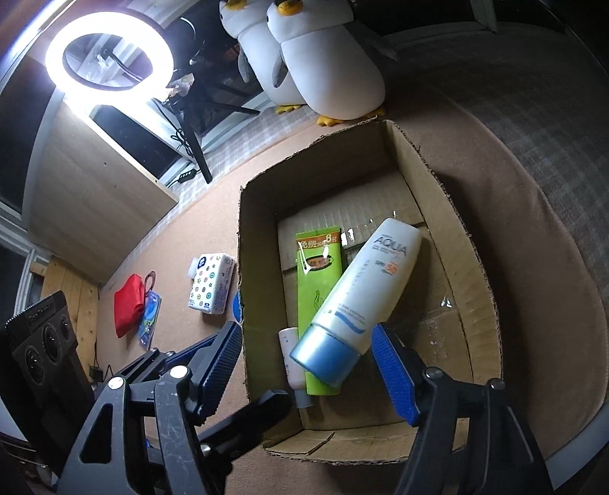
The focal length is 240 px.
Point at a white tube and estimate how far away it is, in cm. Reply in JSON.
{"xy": [364, 298], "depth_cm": 15.8}
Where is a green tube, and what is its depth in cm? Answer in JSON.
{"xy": [318, 248], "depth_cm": 22.6}
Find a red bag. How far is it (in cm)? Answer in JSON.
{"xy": [129, 296], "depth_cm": 38.8}
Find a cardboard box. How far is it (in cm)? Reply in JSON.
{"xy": [362, 174], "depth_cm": 24.0}
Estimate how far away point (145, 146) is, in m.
0.445
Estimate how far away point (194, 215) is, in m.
0.404
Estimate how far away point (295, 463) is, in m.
0.176
